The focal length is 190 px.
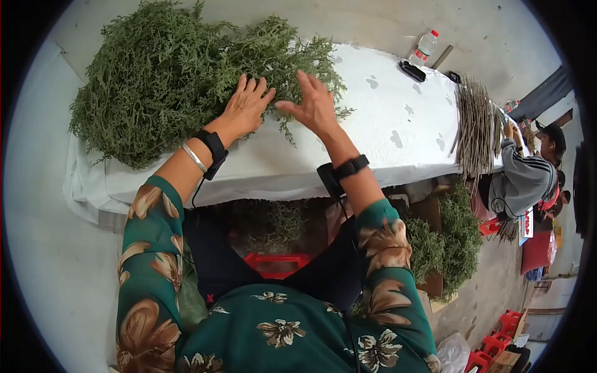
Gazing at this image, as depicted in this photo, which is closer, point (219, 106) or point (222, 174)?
point (219, 106)

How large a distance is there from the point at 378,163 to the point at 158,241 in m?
0.49

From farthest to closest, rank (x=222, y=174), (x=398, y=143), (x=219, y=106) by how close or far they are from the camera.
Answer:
(x=398, y=143), (x=222, y=174), (x=219, y=106)

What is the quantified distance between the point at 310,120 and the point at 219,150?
17.0 centimetres

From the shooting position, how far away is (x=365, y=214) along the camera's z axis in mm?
310

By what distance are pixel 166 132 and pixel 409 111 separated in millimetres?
697

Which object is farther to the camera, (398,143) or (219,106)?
(398,143)

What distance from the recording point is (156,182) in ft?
0.76

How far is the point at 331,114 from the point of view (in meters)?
0.34

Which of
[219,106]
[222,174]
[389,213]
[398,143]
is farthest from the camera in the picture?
[398,143]

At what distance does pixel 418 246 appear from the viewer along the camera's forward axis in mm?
613

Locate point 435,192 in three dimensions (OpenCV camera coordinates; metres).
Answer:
(0.655, 0.010, 0.730)

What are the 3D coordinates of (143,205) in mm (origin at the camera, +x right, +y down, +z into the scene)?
(-209, 21, 198)

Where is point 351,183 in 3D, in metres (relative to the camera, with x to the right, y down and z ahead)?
(0.096, -0.012, 0.331)

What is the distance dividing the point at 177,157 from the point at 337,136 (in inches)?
10.63

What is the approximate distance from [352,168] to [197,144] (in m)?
0.26

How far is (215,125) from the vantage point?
0.30m

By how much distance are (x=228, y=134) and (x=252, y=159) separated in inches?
4.82

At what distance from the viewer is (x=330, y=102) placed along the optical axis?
356 mm

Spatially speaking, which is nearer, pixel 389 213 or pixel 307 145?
pixel 389 213

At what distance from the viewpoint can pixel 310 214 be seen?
1.03 metres

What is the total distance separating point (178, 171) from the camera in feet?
0.82

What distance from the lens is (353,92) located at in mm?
499
